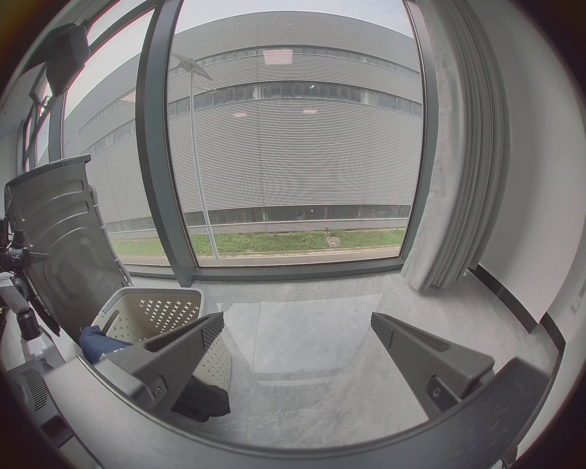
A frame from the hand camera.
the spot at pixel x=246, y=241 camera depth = 91.8 cm
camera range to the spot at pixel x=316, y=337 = 61.0 cm
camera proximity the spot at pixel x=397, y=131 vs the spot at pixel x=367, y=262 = the spot at pixel x=397, y=131
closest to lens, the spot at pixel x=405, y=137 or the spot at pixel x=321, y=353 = the spot at pixel x=321, y=353
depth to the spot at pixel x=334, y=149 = 72.0 cm
